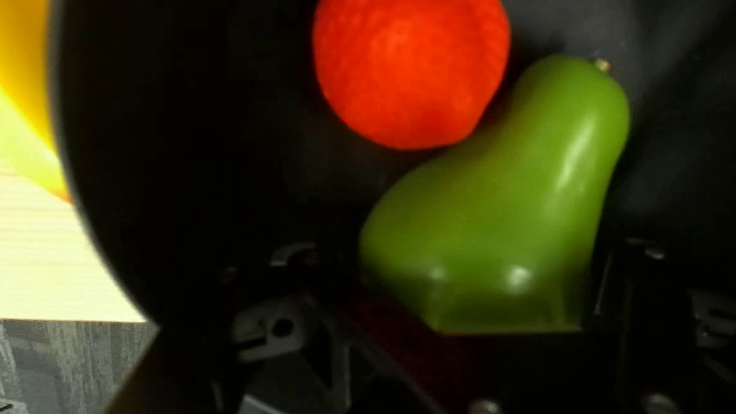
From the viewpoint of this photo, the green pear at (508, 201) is 12.0 centimeters away.
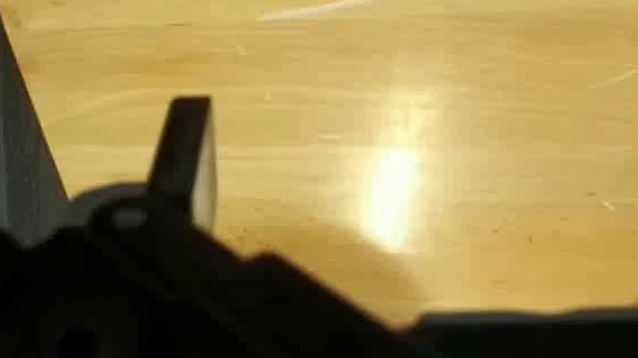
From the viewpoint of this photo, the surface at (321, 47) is 48.0 centimeters away.
